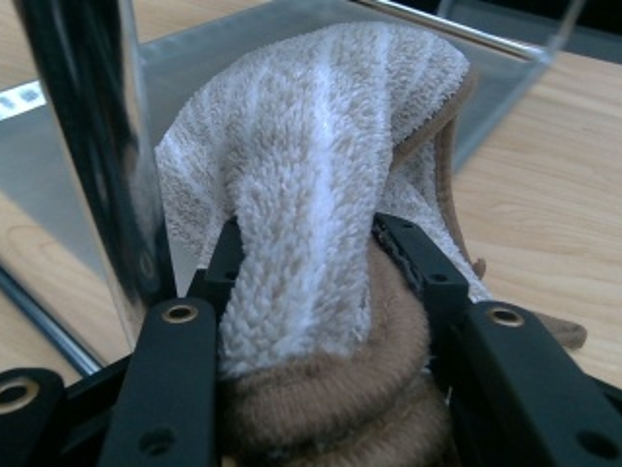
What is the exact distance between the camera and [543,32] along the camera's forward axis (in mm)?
1484

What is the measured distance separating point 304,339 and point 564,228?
0.778 ft

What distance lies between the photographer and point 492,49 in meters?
0.448

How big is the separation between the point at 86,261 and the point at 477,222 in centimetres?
20.9

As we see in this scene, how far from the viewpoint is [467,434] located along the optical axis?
68 millimetres

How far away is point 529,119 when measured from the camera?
34.7cm

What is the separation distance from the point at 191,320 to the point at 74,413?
0.073ft

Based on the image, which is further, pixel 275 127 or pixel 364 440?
pixel 275 127

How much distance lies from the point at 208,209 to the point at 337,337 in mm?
66

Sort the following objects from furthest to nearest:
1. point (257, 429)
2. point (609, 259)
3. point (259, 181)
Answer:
point (609, 259) > point (259, 181) > point (257, 429)

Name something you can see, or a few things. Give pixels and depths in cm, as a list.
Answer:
- soft towel (319,154): 8.3 cm

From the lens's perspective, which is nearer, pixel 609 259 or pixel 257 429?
pixel 257 429

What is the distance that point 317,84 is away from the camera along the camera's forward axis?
0.093 metres

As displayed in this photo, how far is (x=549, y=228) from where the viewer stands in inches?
9.94

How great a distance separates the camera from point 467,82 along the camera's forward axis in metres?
0.115

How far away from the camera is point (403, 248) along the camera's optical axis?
9.2 cm

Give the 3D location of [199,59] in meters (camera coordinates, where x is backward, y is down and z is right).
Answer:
(-0.354, -0.148, -0.096)

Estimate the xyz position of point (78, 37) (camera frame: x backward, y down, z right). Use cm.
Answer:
(-5.2, -2.5, -3.0)
